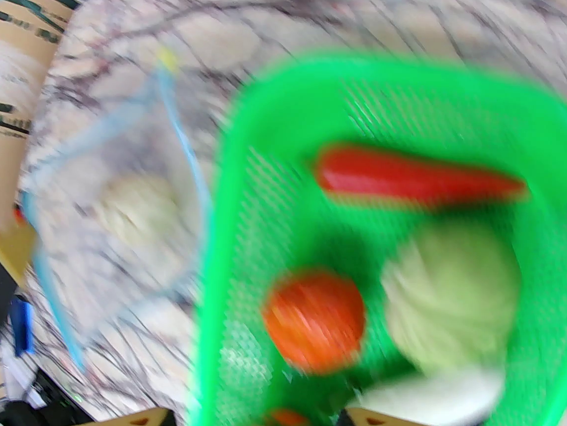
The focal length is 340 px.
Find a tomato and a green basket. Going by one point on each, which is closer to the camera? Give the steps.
Tomato: at (313, 312), depth: about 20.6 cm
Green basket: at (276, 224), depth: about 24.8 cm
Comparison: 20.6 < 24.8
Answer: tomato
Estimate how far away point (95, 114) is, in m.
0.390
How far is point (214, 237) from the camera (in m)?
0.205
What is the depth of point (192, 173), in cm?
32.5
